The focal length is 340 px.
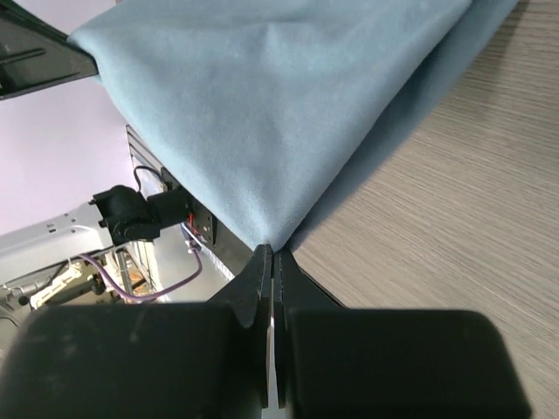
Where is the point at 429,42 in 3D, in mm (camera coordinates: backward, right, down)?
(-177, 78, -87)

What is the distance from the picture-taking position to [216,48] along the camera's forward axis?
216 millimetres

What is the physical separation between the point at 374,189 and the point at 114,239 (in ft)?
1.36

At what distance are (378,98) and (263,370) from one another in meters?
0.14

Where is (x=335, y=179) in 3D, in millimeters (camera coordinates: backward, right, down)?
(-165, 27, -14)

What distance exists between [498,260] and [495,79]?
0.11 metres

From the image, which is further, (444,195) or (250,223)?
(444,195)

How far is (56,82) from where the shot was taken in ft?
0.86

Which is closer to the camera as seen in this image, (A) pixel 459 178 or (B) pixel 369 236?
(A) pixel 459 178

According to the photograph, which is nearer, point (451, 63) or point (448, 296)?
point (451, 63)

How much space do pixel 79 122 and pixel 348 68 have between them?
28.90 inches

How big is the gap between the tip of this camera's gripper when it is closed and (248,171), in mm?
46

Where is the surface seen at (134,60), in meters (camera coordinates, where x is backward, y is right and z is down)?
(-0.227, -0.098, -0.099)

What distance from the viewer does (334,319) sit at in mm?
34

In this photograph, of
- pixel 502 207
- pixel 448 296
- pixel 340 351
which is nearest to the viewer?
pixel 340 351

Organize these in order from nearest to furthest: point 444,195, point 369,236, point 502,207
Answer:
point 502,207 < point 444,195 < point 369,236

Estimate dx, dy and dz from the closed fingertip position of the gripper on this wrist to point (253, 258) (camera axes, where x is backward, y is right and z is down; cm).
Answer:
(3.0, -0.7, -0.1)

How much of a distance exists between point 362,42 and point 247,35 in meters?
0.07

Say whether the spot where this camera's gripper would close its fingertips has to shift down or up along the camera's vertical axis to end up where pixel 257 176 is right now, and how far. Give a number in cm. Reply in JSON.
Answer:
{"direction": "up", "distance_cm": 3.4}

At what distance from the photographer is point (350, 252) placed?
333 millimetres

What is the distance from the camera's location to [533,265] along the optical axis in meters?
0.21

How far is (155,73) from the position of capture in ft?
0.71

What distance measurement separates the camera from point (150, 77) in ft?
0.71

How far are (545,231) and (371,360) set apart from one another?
221 millimetres

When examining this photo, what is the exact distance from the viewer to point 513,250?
0.702 ft

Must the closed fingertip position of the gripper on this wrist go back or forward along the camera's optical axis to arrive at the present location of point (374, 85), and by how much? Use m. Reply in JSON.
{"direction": "forward", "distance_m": 0.020}

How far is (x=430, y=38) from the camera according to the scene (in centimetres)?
17.7
